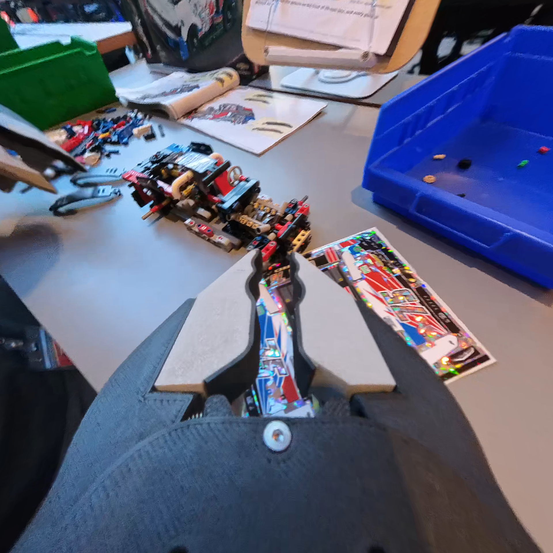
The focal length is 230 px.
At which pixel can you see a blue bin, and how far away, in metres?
(448, 221), 0.215 metres

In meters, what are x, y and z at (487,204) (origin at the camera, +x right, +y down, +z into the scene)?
(0.241, -0.082, 0.265)

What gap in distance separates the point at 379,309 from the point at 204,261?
0.190m

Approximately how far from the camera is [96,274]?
27.1 centimetres

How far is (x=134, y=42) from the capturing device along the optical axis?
2.531 feet

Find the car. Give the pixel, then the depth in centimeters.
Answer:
(209, 191), 28.9 centimeters

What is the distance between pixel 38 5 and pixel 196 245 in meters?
4.904

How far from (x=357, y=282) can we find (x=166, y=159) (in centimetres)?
26.0

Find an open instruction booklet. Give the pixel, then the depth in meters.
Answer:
(245, 119), 0.451 meters

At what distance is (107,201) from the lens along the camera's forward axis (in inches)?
13.84

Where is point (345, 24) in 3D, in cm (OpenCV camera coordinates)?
(11.3, -41.4, 38.1)

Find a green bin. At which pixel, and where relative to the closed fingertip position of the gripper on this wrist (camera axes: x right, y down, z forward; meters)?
(54, 81), offset (-0.476, -0.405, 0.344)

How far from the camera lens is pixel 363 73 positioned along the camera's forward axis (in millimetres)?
510

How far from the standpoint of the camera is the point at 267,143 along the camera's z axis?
0.396m

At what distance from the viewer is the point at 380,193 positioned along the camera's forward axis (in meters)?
0.257

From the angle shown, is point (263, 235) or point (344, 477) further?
point (263, 235)

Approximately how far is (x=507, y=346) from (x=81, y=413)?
433 mm

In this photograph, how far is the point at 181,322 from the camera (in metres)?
0.083

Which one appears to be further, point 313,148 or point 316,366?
point 313,148

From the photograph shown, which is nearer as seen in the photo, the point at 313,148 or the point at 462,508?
the point at 462,508

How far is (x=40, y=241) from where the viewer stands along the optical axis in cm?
31.5

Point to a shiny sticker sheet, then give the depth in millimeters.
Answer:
[398,302], 212 millimeters
